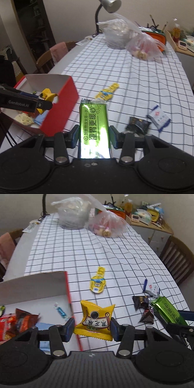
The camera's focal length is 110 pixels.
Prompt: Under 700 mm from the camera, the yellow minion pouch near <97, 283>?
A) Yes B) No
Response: A

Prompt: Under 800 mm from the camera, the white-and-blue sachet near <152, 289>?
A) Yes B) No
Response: A

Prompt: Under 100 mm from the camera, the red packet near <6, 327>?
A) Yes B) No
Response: B

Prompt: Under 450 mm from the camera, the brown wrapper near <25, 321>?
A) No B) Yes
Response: B

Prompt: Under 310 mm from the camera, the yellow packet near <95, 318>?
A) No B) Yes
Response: B

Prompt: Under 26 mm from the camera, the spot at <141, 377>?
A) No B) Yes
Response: A

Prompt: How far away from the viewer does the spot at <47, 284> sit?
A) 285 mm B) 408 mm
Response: A

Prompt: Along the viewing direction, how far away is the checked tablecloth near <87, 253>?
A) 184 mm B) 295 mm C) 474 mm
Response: C

